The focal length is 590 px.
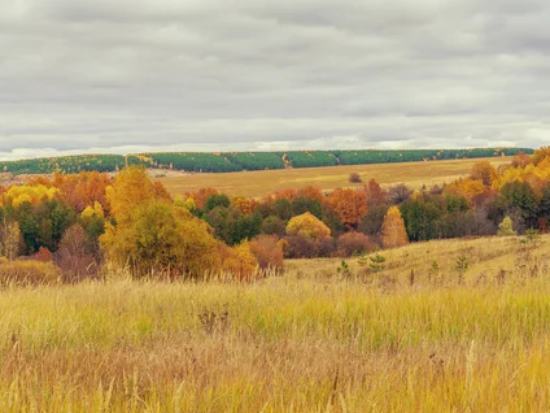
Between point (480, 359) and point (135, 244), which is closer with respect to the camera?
point (480, 359)

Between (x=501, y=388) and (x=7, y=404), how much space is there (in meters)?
2.91

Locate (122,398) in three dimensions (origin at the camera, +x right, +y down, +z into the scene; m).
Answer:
(-0.96, 1.20, 3.67)

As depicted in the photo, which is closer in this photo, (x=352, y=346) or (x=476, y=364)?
(x=476, y=364)

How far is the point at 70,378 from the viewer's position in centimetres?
397

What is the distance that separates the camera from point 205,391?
3607 mm

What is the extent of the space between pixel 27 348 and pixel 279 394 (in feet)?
8.77

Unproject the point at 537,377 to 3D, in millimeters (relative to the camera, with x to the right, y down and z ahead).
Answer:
(1724, 1123, 3951)

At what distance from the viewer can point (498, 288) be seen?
8.47m

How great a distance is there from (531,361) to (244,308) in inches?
149

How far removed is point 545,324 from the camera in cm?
647

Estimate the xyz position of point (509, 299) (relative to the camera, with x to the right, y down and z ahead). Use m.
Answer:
(2.85, 1.14, 7.33)

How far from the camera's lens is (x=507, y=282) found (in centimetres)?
938

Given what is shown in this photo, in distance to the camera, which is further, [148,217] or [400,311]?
[148,217]

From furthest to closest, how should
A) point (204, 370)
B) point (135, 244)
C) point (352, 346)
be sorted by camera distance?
point (135, 244), point (352, 346), point (204, 370)

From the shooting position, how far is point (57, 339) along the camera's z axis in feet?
18.4

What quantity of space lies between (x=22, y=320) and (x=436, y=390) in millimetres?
4232

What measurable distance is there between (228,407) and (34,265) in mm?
36873

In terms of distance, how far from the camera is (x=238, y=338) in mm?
5536

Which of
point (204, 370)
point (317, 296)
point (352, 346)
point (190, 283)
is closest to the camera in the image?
point (204, 370)

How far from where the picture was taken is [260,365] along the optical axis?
430cm

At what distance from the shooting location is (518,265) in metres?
11.8

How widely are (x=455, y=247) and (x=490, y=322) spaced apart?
61788 mm
